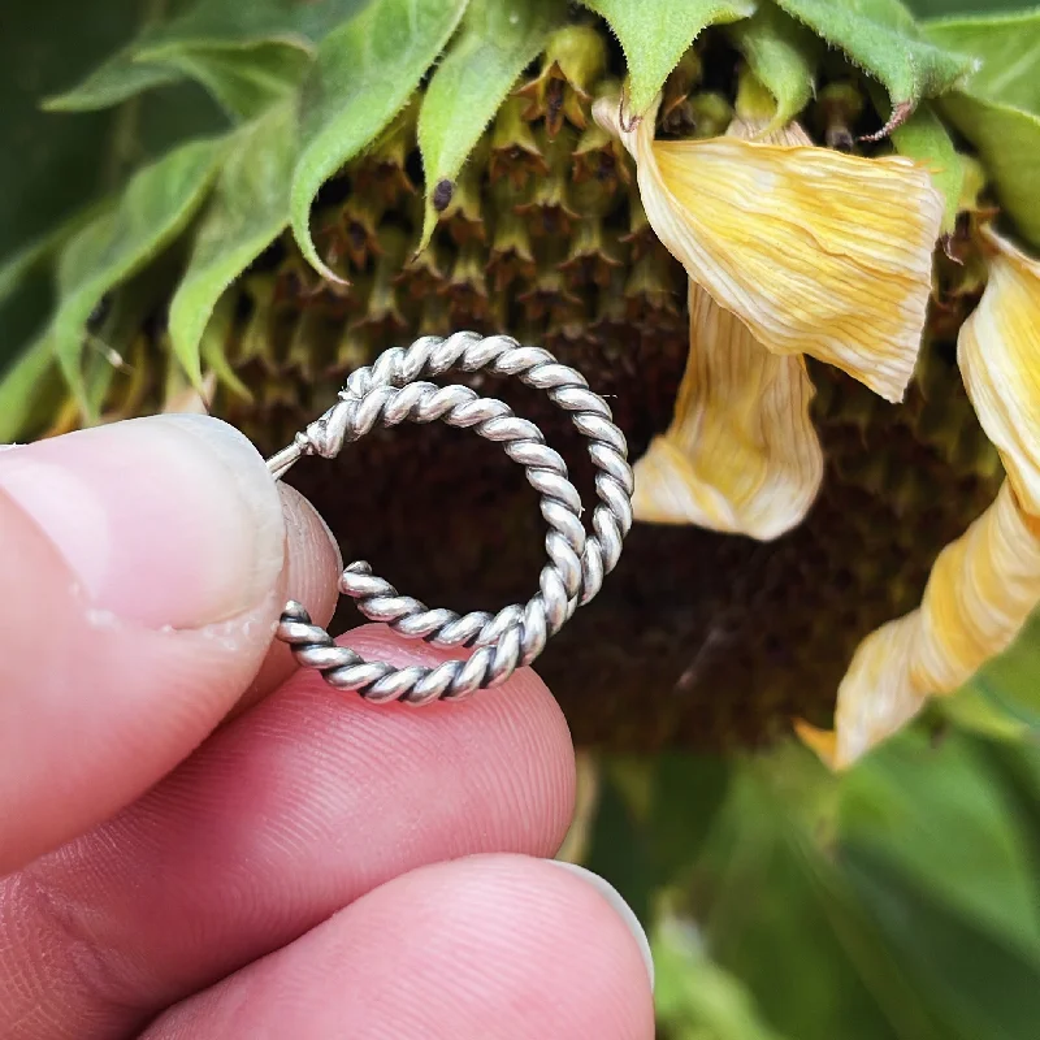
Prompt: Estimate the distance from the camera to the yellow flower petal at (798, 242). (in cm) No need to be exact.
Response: 12

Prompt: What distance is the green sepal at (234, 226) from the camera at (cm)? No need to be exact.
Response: 13

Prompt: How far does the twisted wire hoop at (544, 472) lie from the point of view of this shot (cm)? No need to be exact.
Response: 12

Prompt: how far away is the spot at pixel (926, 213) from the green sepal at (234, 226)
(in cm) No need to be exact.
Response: 4

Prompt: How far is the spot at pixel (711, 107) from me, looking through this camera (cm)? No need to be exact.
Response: 12

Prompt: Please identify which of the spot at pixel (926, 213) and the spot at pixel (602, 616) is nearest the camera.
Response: spot at pixel (926, 213)

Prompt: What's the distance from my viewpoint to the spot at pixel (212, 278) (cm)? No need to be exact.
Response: 13

